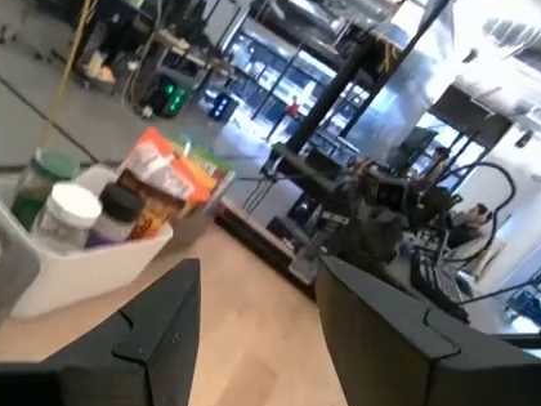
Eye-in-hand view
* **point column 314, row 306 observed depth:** 783 mm
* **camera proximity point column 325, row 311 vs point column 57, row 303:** point column 325, row 311
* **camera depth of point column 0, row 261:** 288 mm
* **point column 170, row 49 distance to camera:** 4678 mm
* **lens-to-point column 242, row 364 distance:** 494 mm
